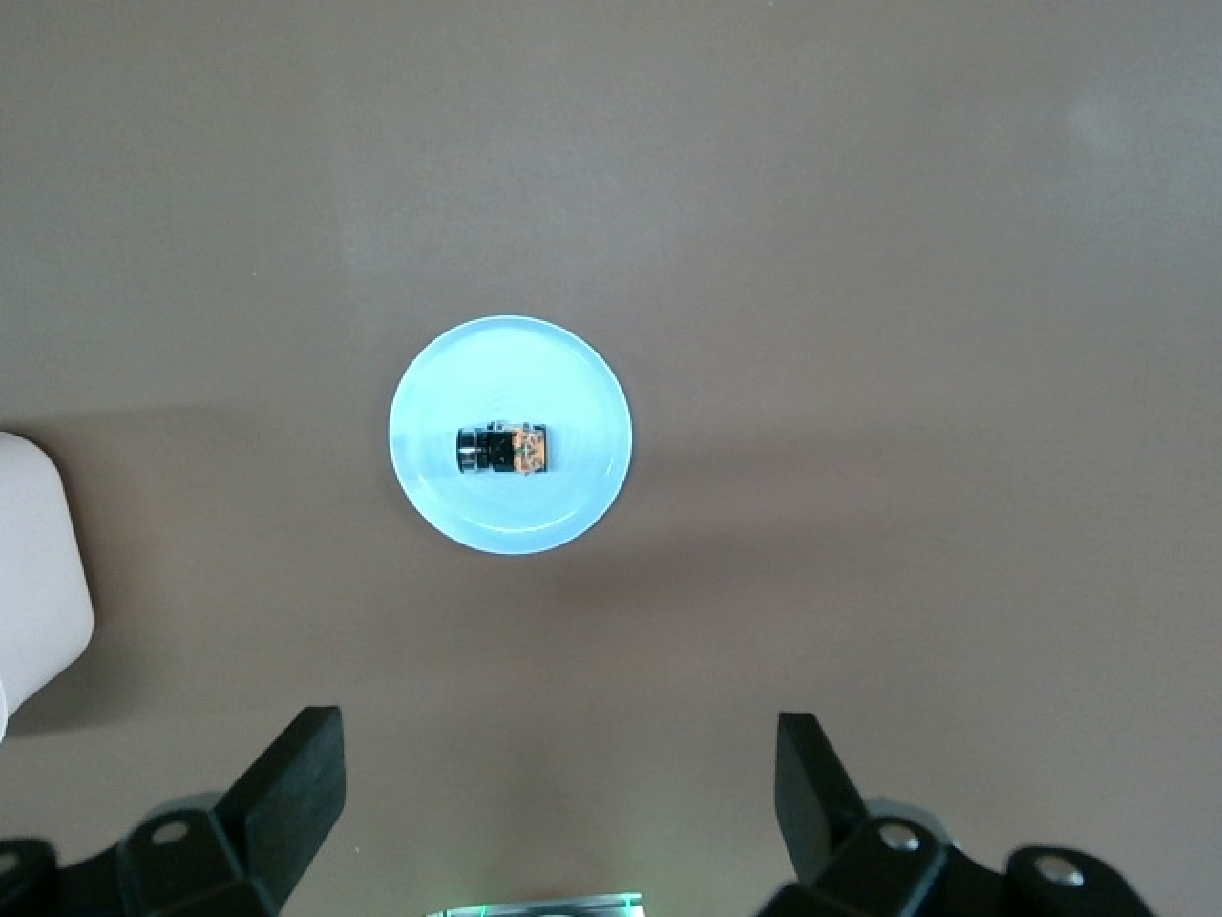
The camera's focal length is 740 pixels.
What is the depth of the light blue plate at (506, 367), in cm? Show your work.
True size: about 18.4 cm
Edges: (390, 434), (631, 434)
Size in pixels = 631 - 390 = 241 px
Distance from the camera = focal length * true size / size in pixels = 740 * 18.4 / 241 = 56.5 cm
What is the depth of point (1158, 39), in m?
0.541
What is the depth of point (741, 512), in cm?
59.9
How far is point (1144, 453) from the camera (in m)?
0.600
